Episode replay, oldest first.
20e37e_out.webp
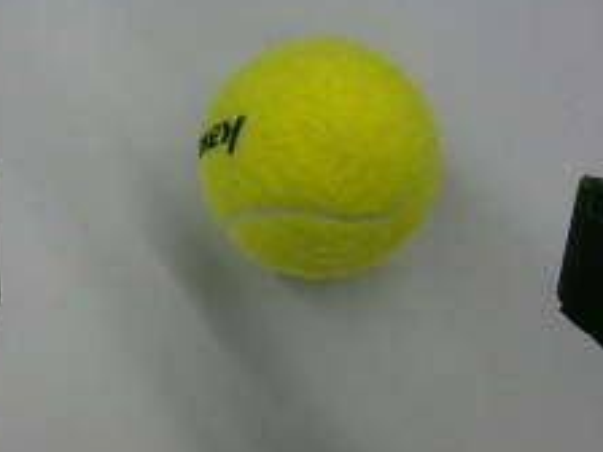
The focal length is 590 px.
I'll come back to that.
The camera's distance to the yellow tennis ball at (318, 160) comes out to 12.9 cm.
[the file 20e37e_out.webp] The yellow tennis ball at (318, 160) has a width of 5.9 cm.
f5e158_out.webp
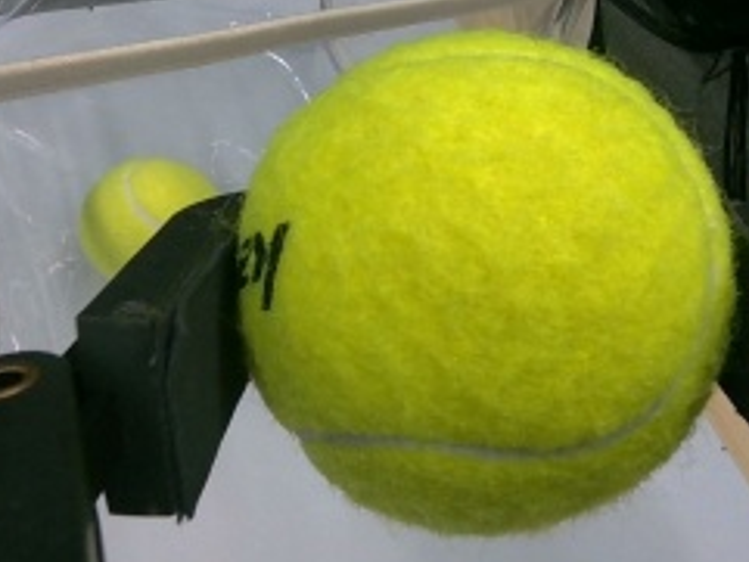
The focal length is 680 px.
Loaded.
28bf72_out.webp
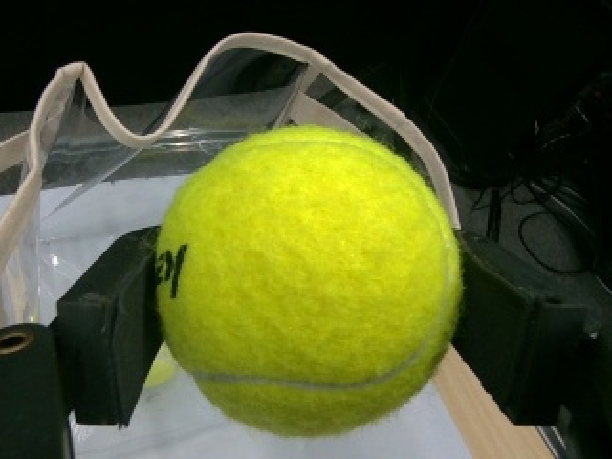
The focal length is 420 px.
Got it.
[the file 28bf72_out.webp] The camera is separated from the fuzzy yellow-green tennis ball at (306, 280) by 7.0 cm.
